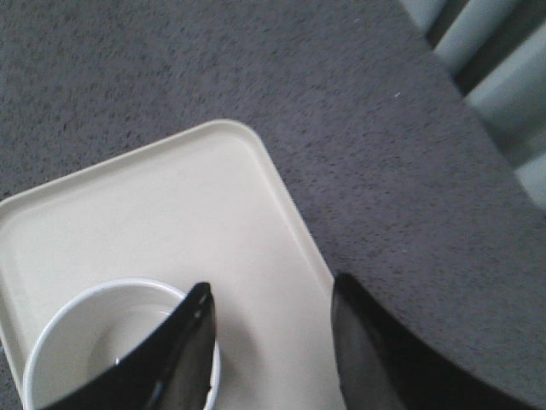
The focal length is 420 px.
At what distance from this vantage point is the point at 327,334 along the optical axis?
0.32m

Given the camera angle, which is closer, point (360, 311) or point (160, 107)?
point (360, 311)

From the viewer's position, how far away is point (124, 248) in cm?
31.7

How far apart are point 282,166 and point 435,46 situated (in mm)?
214

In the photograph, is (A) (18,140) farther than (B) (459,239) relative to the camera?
No

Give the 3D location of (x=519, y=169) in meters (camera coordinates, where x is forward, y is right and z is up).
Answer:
(0.393, 0.230, 0.024)

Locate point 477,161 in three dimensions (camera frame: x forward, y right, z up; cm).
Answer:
(39.0, 19.0, 3.1)

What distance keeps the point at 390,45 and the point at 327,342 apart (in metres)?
0.29

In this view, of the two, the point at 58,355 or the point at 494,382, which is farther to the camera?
the point at 494,382

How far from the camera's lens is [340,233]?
34.6 centimetres

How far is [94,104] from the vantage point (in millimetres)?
355

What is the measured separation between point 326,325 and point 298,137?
0.16 metres

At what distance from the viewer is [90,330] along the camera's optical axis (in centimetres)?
26.4

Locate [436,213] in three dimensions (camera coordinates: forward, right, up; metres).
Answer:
(0.366, 0.144, -0.016)

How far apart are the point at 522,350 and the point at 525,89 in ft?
0.72

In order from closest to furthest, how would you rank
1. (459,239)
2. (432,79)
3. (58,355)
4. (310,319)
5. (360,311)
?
(360,311) < (58,355) < (310,319) < (459,239) < (432,79)

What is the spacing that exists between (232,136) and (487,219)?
0.769 ft

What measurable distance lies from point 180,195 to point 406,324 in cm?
20.5

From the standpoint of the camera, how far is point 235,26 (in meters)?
0.40

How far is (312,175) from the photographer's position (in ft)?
1.18

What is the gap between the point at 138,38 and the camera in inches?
15.03

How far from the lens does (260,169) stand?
35.2 centimetres

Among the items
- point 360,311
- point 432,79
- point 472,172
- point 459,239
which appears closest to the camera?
point 360,311
